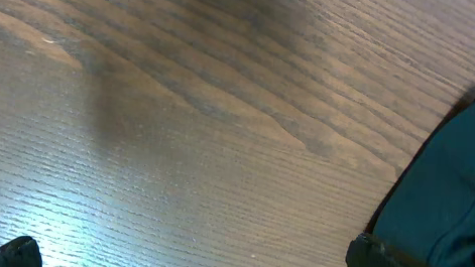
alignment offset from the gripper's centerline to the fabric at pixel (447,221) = right: 20.1 centimeters, then down: 10.1 centimeters
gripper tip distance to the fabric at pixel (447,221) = 26.1 centimeters
